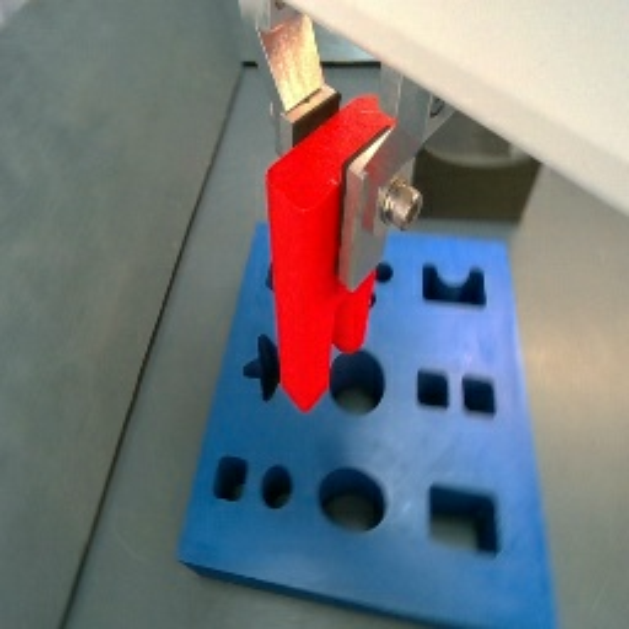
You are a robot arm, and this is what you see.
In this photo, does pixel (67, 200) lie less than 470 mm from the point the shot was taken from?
Yes.
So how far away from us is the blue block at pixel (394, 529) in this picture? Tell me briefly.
About 244 mm from the camera.
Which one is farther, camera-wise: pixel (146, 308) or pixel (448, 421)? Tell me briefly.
That's pixel (146, 308).
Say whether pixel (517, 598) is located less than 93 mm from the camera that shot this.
No.
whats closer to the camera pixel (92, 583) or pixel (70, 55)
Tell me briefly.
Pretty sure it's pixel (92, 583).
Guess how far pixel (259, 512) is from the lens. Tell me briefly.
The camera is 256 mm from pixel (259, 512).
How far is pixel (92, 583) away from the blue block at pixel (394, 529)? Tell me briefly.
Around 230 mm, point to point.
